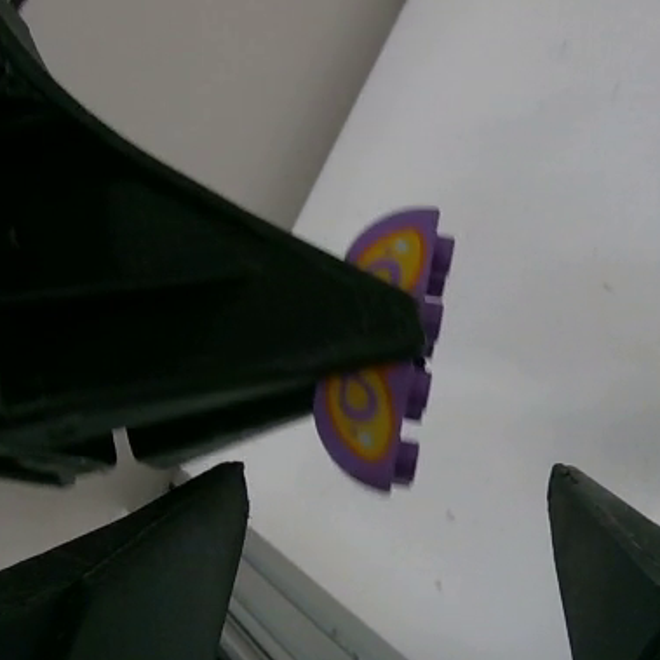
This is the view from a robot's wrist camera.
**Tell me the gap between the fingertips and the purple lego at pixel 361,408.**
Around 2.0 cm to the purple lego at pixel 361,408.

